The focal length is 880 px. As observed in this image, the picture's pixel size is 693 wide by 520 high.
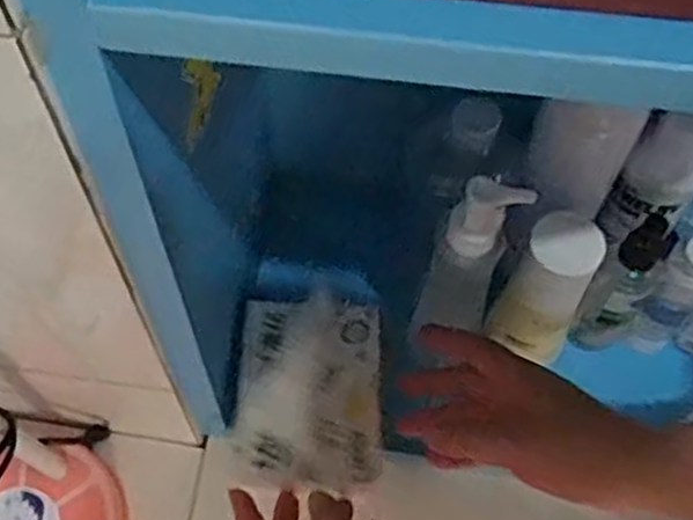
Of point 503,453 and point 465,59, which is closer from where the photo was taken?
point 465,59

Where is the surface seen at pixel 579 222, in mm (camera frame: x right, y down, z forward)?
(133, -21, 513)

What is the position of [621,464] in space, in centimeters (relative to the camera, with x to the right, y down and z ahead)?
(13.3, 9.9, 43.2)

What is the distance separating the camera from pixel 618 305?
563 mm

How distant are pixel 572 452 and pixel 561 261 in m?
0.116

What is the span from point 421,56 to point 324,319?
329mm

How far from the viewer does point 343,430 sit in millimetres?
528

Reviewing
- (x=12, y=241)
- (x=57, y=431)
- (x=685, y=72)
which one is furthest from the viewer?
(x=57, y=431)

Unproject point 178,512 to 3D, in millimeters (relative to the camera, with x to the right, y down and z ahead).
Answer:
(-119, 178, 613)

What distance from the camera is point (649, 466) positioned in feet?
1.405

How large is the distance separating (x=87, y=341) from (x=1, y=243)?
3.58 inches

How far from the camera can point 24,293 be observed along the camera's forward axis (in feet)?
1.798

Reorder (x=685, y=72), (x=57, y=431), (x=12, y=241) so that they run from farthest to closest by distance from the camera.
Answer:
1. (x=57, y=431)
2. (x=12, y=241)
3. (x=685, y=72)

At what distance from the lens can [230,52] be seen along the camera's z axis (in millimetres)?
261

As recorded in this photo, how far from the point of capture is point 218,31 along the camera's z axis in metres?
0.254

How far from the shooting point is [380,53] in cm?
25.3

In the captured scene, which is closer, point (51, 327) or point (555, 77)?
point (555, 77)

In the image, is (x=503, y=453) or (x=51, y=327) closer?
(x=503, y=453)

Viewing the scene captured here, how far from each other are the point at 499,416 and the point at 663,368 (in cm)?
22.8

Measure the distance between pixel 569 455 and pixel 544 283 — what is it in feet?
0.373

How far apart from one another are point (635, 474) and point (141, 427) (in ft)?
1.085

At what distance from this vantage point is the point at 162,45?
26.1cm

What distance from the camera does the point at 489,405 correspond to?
456 millimetres
